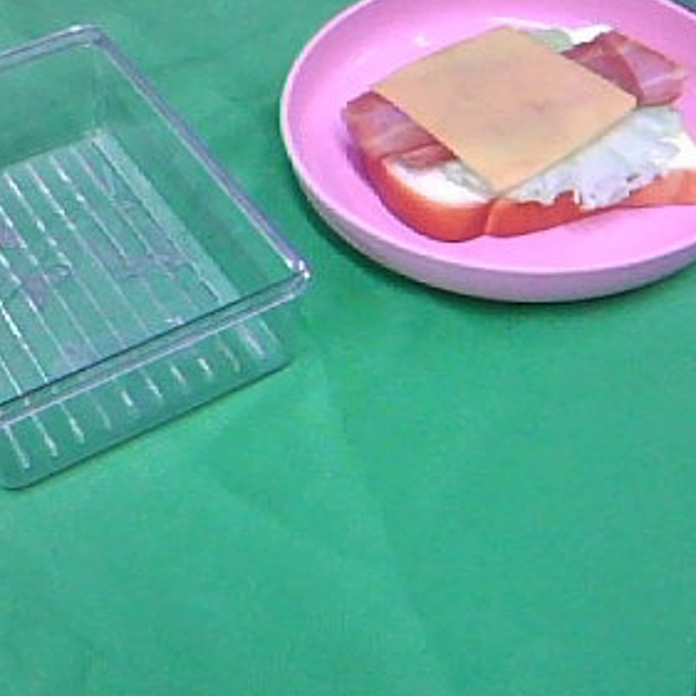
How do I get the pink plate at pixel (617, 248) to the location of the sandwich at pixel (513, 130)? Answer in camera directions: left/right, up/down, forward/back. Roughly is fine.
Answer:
4 centimeters left, then 5 centimeters up, then 1 centimeter forward
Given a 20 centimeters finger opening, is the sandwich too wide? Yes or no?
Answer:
no
